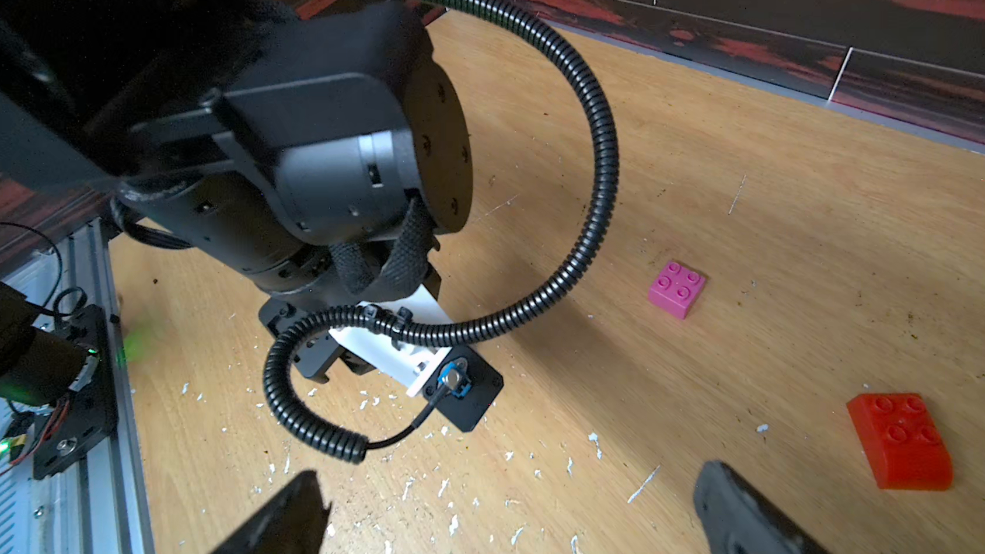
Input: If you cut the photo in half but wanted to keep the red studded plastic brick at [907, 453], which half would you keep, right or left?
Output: right
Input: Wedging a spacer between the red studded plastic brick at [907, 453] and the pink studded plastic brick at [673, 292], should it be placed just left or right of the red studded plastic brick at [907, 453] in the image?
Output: left
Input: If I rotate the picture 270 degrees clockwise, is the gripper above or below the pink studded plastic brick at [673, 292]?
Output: below
